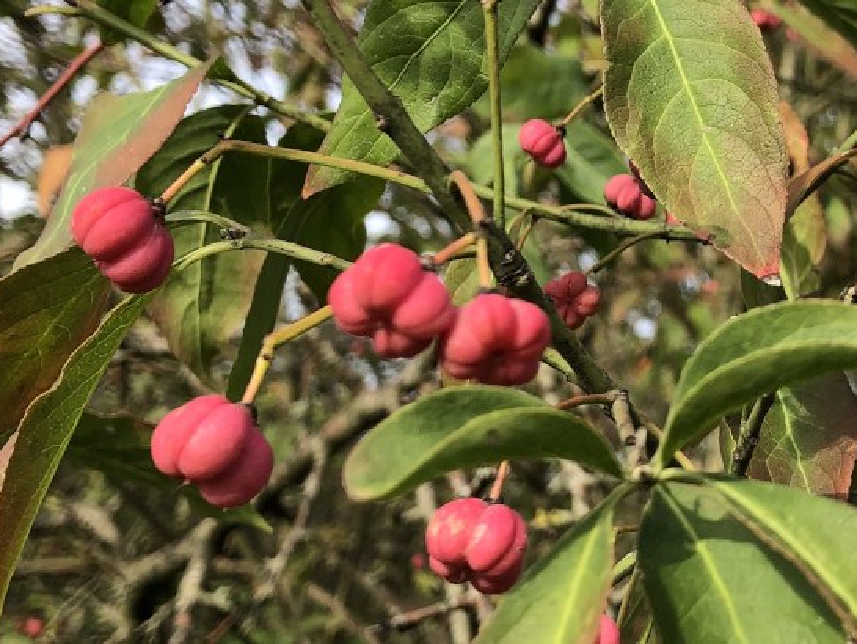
**Ranking the red-tinged leaf at (16, 352) and the fruit stalk at (277, 343) by distance from the camera, which comes out farther?**
The red-tinged leaf is the farther one.

**Identify the one closer to the camera: the green stem at (751, 435) or the surface at (597, 548).**
The surface at (597, 548).

**Work out how far the pink fruit at (391, 302) is from the camera's viewpoint. Give it in cm.**
It's roughly 16.1 centimeters from the lens.

